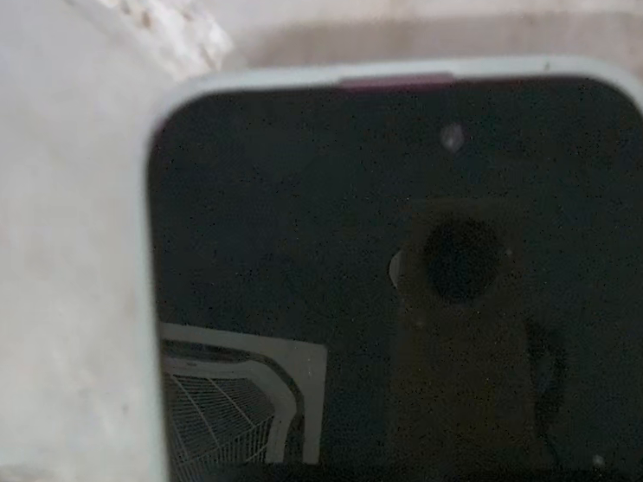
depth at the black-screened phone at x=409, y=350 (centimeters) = 8.1
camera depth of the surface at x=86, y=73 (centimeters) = 10.4
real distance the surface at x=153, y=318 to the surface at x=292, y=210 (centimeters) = 2.5
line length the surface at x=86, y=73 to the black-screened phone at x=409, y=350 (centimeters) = 6.4
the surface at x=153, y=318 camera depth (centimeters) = 9.0
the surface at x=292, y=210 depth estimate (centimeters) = 8.5
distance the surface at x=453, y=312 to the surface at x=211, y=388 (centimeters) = 3.6
